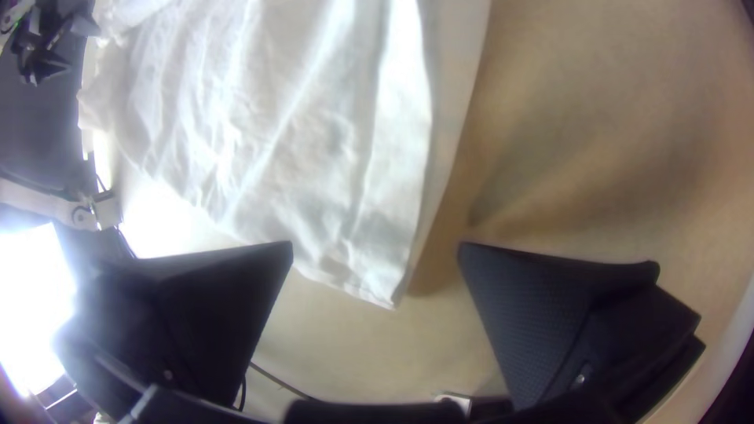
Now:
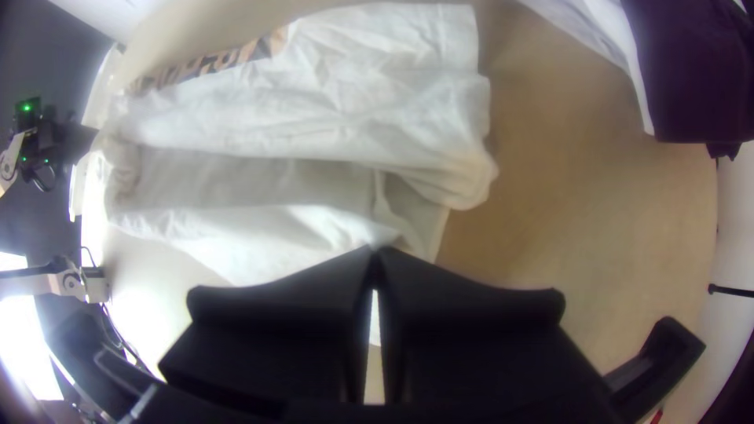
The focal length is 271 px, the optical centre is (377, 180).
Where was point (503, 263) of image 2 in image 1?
[588, 37]
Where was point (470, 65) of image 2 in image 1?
out of view
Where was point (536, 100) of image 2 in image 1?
out of view
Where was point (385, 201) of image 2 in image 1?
out of view
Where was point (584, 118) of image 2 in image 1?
out of view
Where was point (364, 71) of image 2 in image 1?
out of view
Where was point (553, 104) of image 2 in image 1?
out of view
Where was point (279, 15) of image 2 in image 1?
out of view
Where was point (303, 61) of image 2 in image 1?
out of view
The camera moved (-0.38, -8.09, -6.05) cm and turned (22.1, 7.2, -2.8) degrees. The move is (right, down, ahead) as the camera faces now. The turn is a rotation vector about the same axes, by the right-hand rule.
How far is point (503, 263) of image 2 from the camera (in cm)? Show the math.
Match in image 1: (588, 37)
Lens distortion: too large to triangulate
Depth by eye ~ 16.8 cm
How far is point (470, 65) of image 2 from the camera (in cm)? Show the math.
Match in image 1: out of view, so can't triangulate
Depth by eye ~ 17.5 cm
